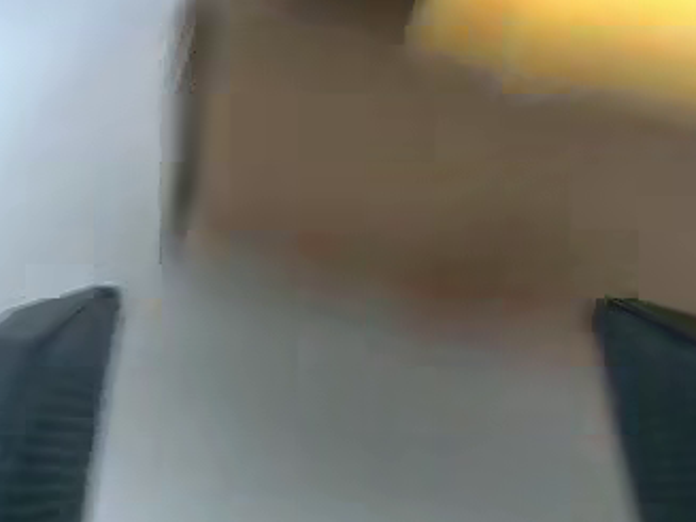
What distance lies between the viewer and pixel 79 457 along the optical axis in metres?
0.08

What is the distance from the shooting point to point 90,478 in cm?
8.7

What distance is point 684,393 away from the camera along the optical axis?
0.08 m

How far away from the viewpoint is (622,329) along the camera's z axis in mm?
94

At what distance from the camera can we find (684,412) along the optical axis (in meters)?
0.08

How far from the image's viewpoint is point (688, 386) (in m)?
0.08
